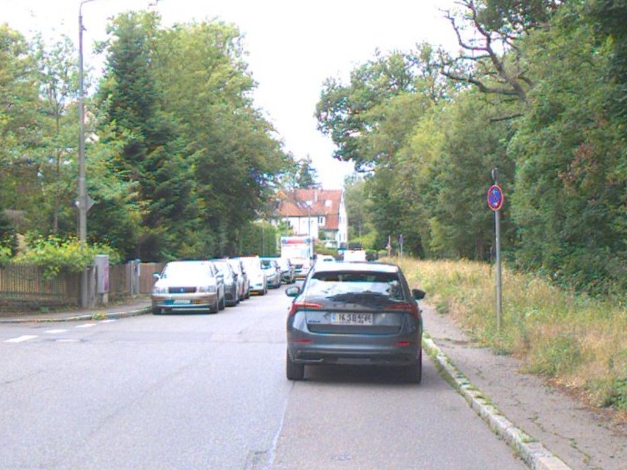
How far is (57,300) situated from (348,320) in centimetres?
1926

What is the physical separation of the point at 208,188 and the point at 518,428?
53955 mm

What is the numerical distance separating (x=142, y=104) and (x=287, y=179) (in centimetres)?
2153

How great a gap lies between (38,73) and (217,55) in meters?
29.1

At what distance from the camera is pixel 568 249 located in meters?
43.9

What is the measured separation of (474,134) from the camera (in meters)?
62.0

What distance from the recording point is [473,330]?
26.4 metres

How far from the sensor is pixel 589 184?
130 ft

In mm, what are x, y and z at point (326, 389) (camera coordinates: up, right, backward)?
(-1759, 164, -16116)

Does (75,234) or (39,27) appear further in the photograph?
(75,234)

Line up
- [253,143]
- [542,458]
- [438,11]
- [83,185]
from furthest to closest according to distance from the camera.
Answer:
1. [253,143]
2. [438,11]
3. [83,185]
4. [542,458]

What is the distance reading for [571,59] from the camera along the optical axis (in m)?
44.5

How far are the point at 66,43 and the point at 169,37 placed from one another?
2861 cm

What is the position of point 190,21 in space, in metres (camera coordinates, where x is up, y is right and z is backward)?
(12.07, -7.27, -80.23)

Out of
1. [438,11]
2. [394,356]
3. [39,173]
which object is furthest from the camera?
[438,11]

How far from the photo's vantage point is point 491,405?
1378 centimetres

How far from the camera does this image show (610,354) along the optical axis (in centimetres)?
1484

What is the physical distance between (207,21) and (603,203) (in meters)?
42.8

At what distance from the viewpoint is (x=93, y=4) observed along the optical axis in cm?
3587

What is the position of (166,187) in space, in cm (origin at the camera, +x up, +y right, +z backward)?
(170, -552, -5098)

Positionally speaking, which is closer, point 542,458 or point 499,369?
point 542,458

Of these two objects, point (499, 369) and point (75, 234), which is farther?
point (75, 234)

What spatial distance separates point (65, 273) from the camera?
34489mm
